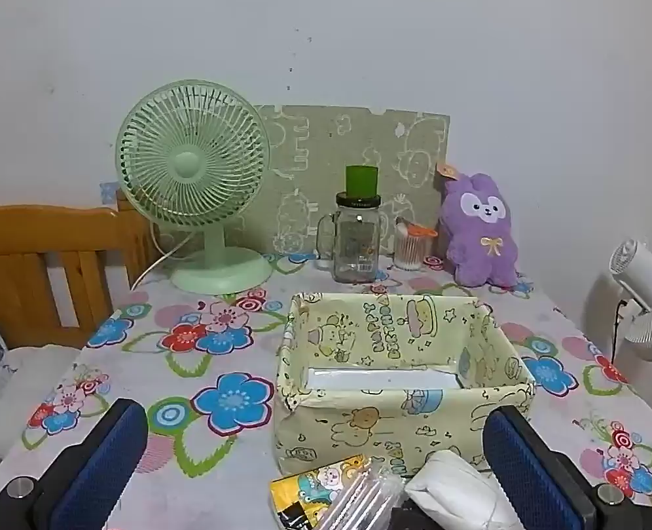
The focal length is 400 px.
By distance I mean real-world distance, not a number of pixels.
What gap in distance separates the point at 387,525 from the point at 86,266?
78.4 cm

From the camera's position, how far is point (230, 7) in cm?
61.8

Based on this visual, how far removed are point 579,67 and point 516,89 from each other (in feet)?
0.608

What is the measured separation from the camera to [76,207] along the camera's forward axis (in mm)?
730

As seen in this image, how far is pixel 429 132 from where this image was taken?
28.55 inches

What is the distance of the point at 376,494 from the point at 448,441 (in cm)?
7.6

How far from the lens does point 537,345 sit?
0.496 meters

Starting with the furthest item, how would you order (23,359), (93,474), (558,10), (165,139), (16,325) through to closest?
(16,325) > (558,10) > (23,359) > (165,139) > (93,474)

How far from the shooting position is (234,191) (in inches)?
21.20

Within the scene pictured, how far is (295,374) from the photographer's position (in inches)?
12.72

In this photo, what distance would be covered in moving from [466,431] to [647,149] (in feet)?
3.069

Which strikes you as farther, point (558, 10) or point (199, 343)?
point (558, 10)

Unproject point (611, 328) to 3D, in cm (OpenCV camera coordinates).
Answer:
(79.7, 16.4, 91.0)

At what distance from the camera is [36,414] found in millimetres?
331

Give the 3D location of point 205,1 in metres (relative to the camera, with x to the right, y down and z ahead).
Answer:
(-0.217, -0.493, 0.609)

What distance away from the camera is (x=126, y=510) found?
0.819 ft

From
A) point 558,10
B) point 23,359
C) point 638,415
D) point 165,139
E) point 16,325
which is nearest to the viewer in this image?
point 638,415

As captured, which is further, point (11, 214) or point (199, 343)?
point (11, 214)

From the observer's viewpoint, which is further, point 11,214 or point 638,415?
point 11,214

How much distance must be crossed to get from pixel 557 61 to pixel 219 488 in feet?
3.039

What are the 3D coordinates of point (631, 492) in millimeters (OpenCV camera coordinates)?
(290, 206, 249)

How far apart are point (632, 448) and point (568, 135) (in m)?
0.668

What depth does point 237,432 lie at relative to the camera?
13.75 inches
